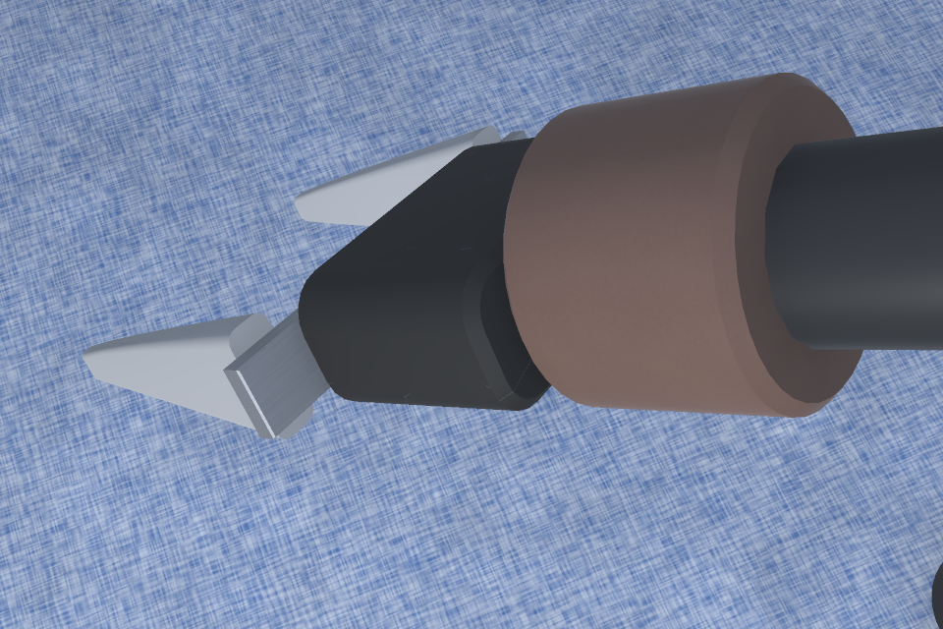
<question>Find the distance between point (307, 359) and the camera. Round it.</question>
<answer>0.28 metres</answer>
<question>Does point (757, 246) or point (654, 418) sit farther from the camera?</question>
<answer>Point (654, 418)</answer>
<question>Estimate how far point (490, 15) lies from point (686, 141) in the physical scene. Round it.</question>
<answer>0.59 metres</answer>
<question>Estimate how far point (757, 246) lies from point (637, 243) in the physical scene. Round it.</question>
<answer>0.02 metres</answer>
